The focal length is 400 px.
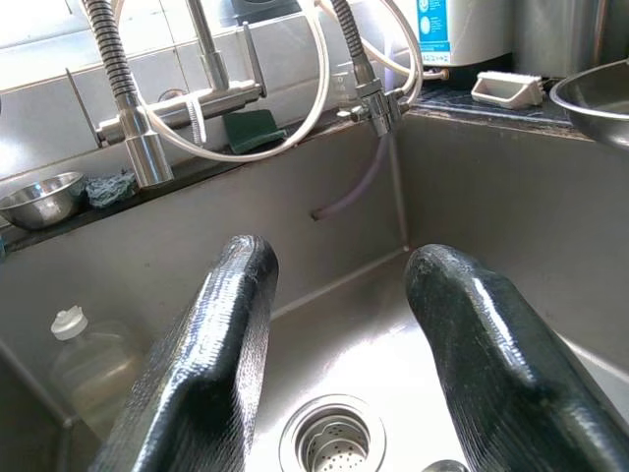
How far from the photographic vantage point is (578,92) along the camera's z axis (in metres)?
0.32

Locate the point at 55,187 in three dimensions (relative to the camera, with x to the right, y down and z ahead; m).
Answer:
(-0.280, -0.051, 0.419)

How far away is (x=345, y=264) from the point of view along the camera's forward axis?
0.59 m

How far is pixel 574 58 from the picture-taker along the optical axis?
1.288ft

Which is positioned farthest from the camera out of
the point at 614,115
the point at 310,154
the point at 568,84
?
the point at 310,154

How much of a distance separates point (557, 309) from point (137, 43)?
535mm

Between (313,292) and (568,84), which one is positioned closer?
(568,84)

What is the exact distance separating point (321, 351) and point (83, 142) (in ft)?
1.21

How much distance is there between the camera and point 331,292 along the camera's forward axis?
583mm

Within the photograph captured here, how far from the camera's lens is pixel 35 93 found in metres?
0.40

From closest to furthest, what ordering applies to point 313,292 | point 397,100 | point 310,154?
point 397,100 → point 310,154 → point 313,292

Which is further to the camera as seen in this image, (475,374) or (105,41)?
(105,41)

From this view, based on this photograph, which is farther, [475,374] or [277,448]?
[277,448]

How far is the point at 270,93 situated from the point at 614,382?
492mm

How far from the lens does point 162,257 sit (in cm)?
45.6

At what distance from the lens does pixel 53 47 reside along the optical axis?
1.510 feet

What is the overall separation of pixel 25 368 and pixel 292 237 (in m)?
0.33

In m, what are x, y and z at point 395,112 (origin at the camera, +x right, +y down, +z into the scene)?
(0.080, -0.124, 0.399)

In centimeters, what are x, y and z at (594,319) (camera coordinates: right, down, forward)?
(26.8, 8.1, 37.7)

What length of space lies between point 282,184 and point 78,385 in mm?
309

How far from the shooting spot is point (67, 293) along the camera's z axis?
1.385ft

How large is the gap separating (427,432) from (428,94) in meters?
0.40

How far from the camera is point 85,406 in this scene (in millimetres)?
402
